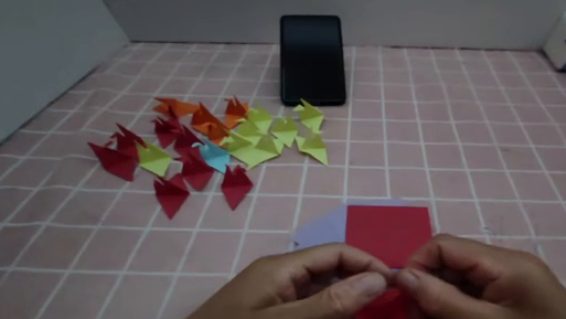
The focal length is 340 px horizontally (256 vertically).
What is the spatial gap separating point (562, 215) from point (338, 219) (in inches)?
7.80

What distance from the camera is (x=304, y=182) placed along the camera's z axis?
0.324 meters

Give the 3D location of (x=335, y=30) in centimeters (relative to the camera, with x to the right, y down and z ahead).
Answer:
(7.1, -21.3, 46.0)

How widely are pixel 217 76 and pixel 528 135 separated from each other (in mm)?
400

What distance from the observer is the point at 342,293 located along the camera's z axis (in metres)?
0.159

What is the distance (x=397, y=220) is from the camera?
26.3 cm

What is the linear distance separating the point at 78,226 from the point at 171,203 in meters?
0.072

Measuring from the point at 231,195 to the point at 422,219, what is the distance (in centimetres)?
17.0

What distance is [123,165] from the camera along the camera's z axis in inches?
14.51

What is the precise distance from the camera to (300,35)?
0.462 metres

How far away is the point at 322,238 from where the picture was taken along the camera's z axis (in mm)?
274

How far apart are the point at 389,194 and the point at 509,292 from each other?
0.558 ft

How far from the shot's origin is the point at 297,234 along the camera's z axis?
0.279 metres

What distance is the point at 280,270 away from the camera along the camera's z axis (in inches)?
6.82

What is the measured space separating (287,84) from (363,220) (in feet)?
0.840

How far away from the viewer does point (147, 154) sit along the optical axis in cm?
37.9

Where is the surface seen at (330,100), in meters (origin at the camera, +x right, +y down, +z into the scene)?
(0.060, -0.093, 0.423)

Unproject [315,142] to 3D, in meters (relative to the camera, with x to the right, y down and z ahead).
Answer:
(0.035, -0.022, 0.354)
